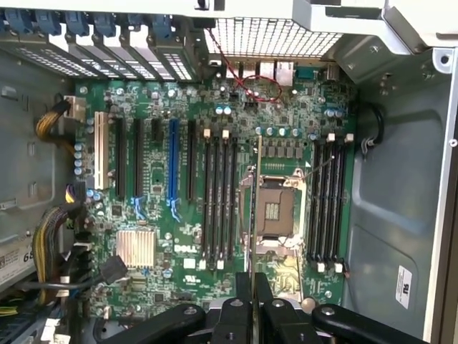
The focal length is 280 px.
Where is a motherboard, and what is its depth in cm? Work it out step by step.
Pixel: (199, 173)
Opposite edges: (86, 201), (350, 184)
Apparent size = sqrt((350 - 86)^2 + (201 - 184)^2) = 265 px
Physical size: about 30.5 cm
Depth = focal length * physical size / apparent size = 280 * 30.5 / 265 = 32.2 cm
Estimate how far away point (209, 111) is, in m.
0.321
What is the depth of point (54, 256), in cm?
26.0
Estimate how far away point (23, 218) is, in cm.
25.8
